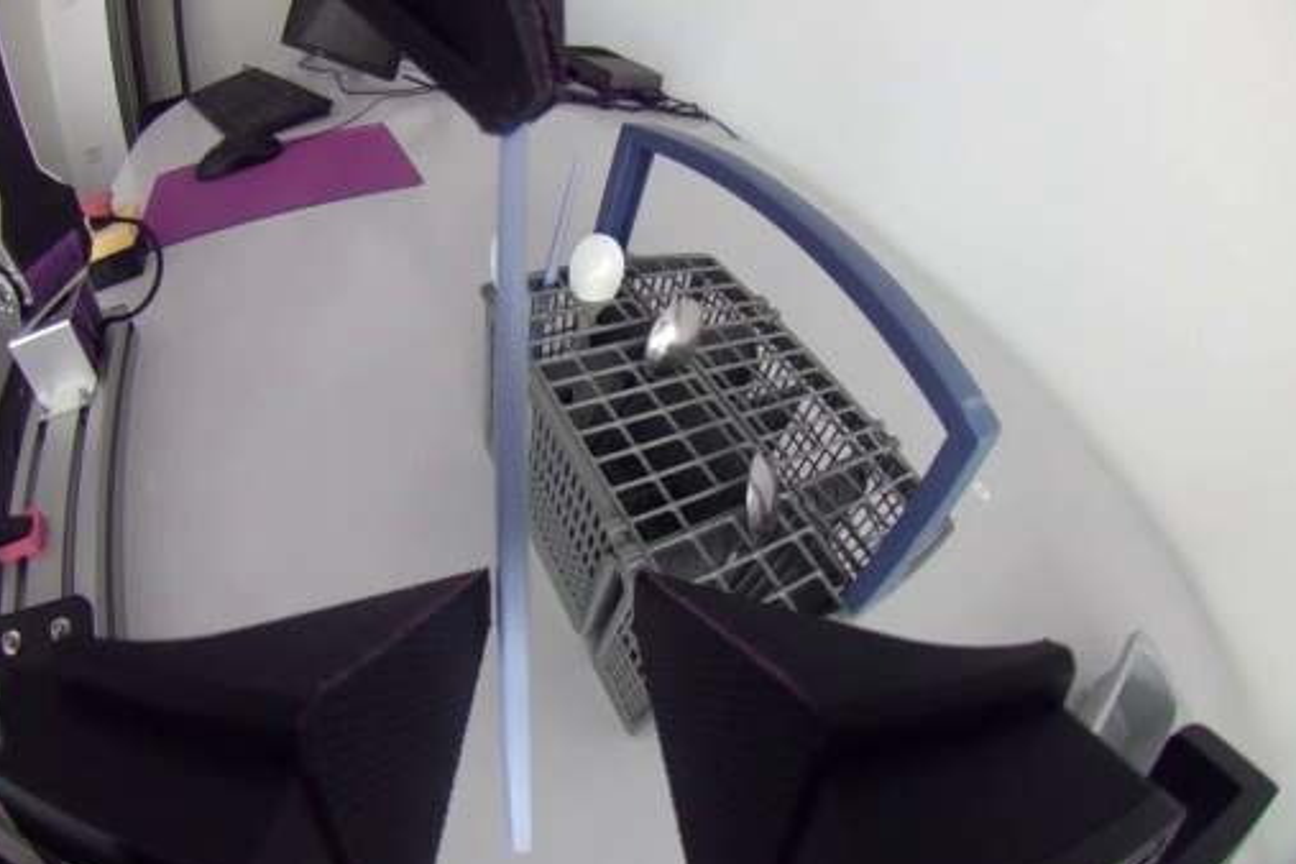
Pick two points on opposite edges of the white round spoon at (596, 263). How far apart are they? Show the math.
Real span ≈ 3.7 cm
Edge pixels: (596, 233), (596, 308)
Apparent span = 308 - 233 = 75 px
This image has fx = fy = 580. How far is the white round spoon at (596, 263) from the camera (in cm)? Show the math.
Distance = focal length · real span / apparent span = 580 · 3.7 / 75 = 28.6 cm
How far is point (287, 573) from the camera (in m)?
0.294
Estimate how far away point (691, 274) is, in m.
0.321
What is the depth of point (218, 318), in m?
0.428
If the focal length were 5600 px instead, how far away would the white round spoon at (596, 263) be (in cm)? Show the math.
Distance = focal length · real span / apparent span = 5600 · 3.7 / 75 = 276.3 cm
